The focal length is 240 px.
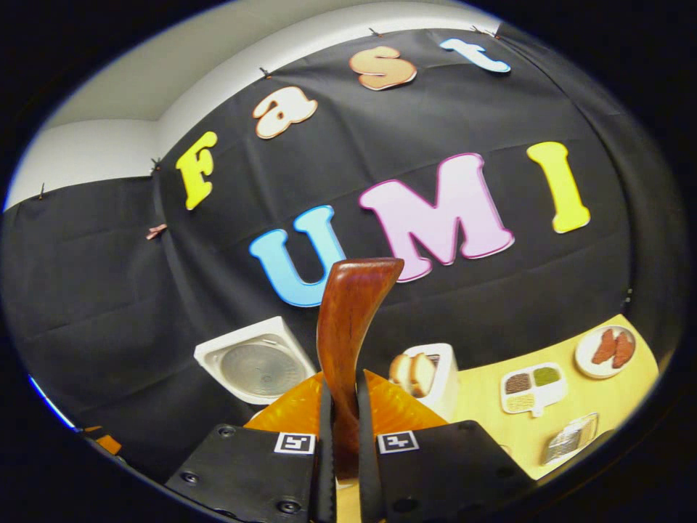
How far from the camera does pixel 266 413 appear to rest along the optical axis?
8.1cm

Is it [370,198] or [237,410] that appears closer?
[370,198]

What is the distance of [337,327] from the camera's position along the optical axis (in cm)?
9.7

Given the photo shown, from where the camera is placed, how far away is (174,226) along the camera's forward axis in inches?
33.19

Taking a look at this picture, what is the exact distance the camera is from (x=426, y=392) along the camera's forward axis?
0.368 meters

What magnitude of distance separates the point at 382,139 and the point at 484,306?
61.6 cm

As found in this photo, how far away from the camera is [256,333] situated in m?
0.421

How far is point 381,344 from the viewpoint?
71.5cm

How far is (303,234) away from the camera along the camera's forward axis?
74.3cm

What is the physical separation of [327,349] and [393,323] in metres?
0.629

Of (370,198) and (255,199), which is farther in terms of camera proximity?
(255,199)

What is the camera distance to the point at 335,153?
655mm

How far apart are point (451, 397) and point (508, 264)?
41.8 centimetres

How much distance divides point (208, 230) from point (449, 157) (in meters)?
0.907

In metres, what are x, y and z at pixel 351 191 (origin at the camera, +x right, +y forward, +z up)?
(0.011, 0.659, 0.234)

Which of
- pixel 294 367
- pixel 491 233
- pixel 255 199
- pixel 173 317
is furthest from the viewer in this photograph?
pixel 173 317

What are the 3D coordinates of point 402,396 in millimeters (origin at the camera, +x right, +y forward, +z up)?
(29, 99, -79)
